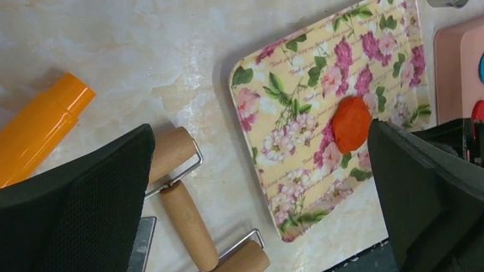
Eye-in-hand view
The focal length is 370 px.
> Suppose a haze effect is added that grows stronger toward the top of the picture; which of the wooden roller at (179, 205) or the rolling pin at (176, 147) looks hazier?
The rolling pin.
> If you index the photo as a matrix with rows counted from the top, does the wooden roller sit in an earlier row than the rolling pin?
No.
